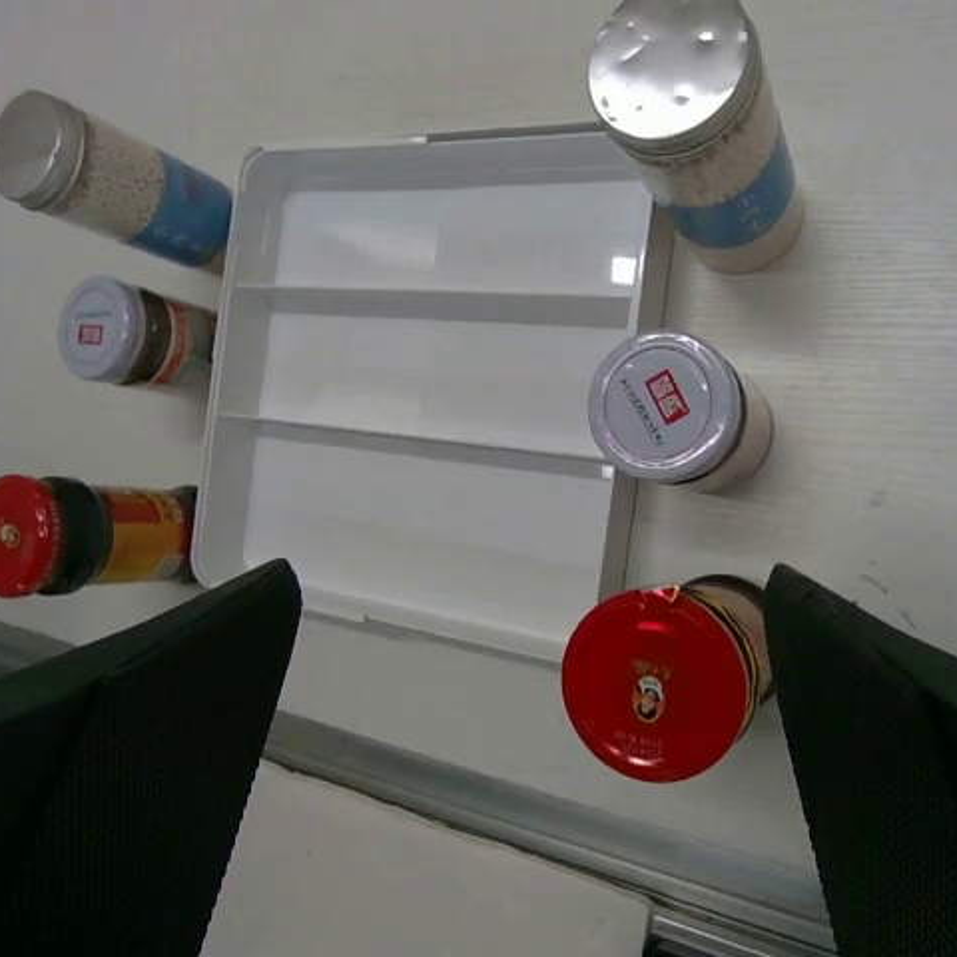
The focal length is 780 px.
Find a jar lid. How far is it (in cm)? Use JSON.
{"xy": [656, 682], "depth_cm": 26.0}
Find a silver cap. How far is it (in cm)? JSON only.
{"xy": [674, 64], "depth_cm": 26.1}
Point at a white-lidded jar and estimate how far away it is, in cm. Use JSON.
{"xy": [674, 417], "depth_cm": 31.0}
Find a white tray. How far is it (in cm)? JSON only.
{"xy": [427, 298], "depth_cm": 46.4}
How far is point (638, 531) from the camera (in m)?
0.411
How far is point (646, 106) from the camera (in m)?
0.265
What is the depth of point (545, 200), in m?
0.436
